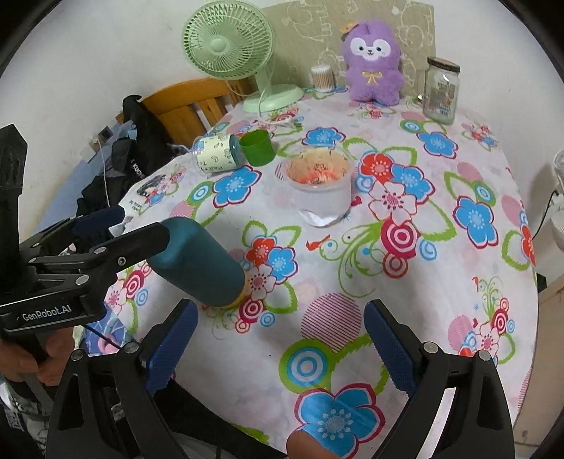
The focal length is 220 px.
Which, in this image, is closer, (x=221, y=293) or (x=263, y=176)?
(x=221, y=293)

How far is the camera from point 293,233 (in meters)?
0.260

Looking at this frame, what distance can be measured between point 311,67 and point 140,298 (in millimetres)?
668

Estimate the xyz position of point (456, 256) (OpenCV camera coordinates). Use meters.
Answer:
(0.201, 0.016, 0.187)

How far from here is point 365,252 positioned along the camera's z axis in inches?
8.82

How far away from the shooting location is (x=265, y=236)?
0.269 metres

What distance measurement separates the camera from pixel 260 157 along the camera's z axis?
13.21 inches

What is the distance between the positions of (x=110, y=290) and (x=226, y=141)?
0.332 meters

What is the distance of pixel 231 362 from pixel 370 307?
0.162 meters

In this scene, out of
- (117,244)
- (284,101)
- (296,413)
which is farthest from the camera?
(284,101)

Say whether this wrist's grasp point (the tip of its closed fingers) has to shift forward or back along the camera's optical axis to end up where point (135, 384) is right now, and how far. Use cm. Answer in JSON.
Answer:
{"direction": "back", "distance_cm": 8.1}

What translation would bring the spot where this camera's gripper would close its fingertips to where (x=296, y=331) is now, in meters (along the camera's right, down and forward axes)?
(0.015, 0.050, 0.070)

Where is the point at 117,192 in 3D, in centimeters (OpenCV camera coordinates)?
(-73.1, -22.4, 75.8)

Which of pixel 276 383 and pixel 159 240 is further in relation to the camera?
pixel 276 383

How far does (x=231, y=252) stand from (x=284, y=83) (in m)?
0.568

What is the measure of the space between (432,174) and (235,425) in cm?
40.3

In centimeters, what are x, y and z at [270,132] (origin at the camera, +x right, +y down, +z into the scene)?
(-1.9, -22.4, 40.5)

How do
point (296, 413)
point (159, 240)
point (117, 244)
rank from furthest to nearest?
1. point (296, 413)
2. point (159, 240)
3. point (117, 244)

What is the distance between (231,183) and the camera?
0.345 metres

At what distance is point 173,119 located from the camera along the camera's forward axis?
30.92 inches

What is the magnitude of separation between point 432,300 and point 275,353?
0.548 ft

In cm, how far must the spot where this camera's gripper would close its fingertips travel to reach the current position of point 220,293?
9.1

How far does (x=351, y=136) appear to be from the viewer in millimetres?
336

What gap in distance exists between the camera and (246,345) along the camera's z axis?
20.3 cm

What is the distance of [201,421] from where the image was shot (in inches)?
6.37

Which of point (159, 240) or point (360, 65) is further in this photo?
point (360, 65)

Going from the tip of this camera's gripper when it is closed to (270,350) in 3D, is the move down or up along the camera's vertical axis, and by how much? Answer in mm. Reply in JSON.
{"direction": "down", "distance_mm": 70}
